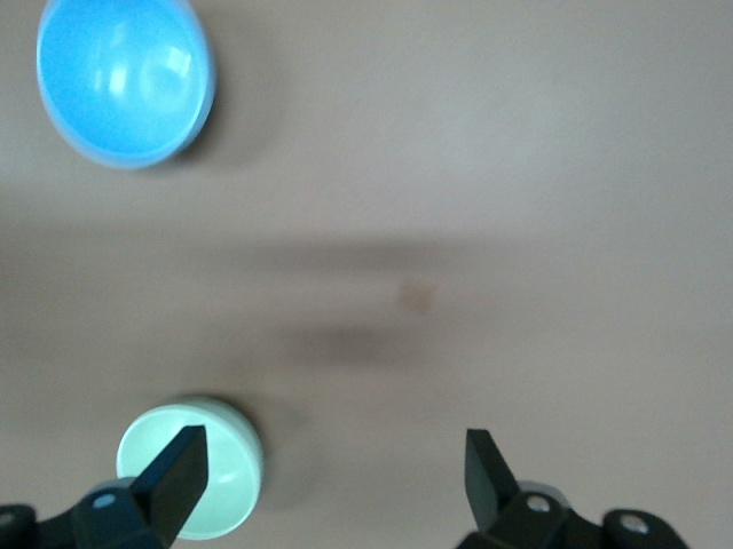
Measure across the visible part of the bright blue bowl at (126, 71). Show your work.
Real size ≈ 12.7 cm
Edges: (39, 84), (214, 84)
Apparent size = 214 - 39 = 175 px
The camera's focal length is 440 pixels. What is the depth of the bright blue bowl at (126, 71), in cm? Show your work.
Depth = focal length * real size / apparent size = 440 * 12.7 / 175 = 31.9 cm
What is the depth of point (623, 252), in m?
0.366
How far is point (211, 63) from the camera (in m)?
0.347
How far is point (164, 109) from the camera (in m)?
0.362
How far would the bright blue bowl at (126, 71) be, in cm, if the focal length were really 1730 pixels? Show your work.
Depth = focal length * real size / apparent size = 1730 * 12.7 / 175 = 125.5 cm
